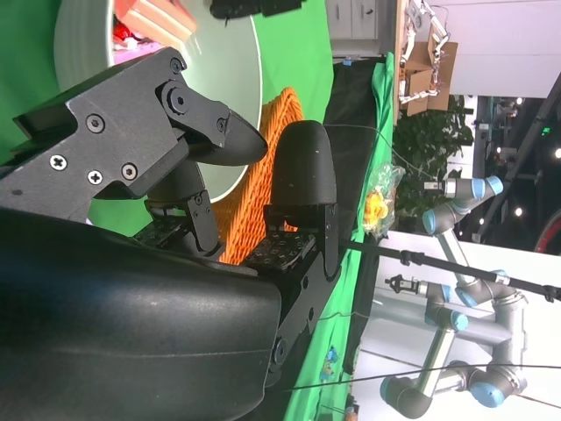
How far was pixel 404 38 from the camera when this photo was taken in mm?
1899

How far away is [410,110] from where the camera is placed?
2.167 m

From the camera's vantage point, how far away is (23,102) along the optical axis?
217 mm

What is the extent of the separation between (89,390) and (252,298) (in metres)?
0.041

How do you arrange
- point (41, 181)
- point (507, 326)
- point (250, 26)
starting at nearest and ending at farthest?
point (41, 181), point (250, 26), point (507, 326)

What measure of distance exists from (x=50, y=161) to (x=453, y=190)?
4.288 ft

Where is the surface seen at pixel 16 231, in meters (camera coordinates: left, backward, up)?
(0.051, -0.064, -0.004)

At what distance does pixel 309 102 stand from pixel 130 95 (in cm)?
68.5

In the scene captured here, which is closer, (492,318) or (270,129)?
(270,129)

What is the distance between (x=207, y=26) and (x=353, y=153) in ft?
2.739

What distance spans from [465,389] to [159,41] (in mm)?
1665

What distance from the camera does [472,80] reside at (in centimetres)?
227.4

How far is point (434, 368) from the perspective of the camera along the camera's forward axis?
1242 mm

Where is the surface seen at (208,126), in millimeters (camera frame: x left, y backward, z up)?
(30, -132, 32)

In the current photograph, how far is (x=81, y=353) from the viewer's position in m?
0.061

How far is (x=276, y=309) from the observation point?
9.9 cm

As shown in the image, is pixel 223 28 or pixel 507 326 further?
pixel 507 326

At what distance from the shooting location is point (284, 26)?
571mm

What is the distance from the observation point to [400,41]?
1824mm

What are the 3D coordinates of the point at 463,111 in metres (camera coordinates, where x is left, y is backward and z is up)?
(-2.067, -3.913, 1.133)

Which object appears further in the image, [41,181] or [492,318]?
[492,318]

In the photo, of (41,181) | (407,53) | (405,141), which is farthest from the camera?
(405,141)

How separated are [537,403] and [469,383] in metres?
0.353
